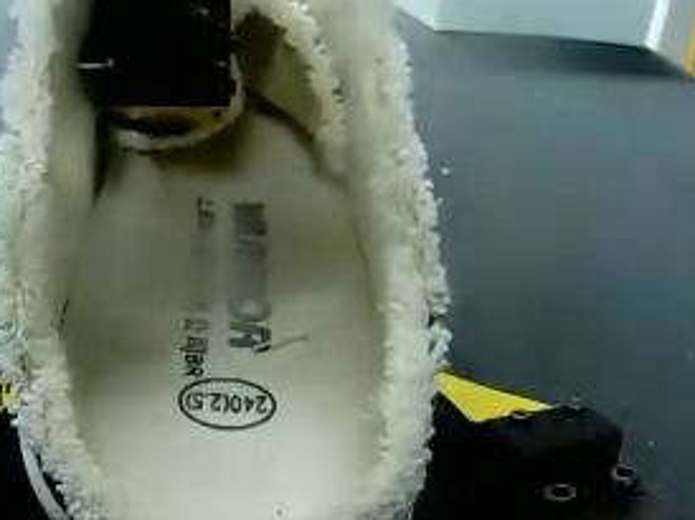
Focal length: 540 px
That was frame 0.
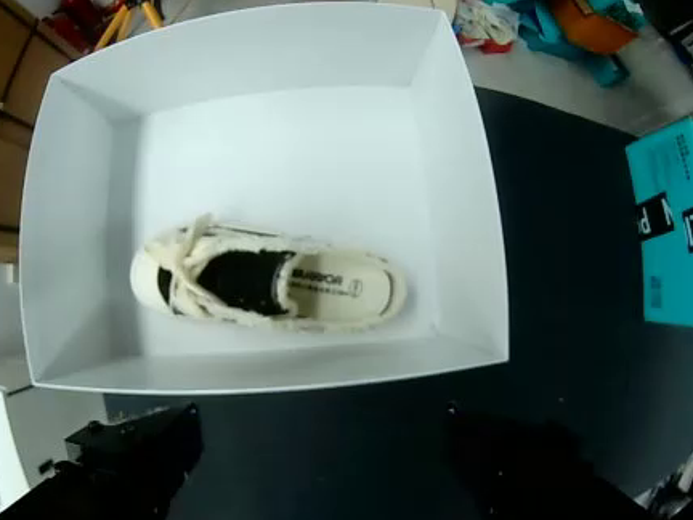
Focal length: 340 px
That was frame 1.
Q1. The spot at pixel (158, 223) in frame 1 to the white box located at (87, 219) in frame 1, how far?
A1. about 8.4 cm

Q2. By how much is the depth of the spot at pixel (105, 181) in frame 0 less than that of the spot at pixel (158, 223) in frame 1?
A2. 20.5 cm

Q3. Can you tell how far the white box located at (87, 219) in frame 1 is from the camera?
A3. about 28.5 cm

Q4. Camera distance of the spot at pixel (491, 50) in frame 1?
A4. about 123.1 cm

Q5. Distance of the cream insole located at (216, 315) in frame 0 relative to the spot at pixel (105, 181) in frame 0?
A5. about 4.7 cm

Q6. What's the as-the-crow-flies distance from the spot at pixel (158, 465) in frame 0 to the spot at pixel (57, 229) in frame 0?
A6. about 4.6 cm

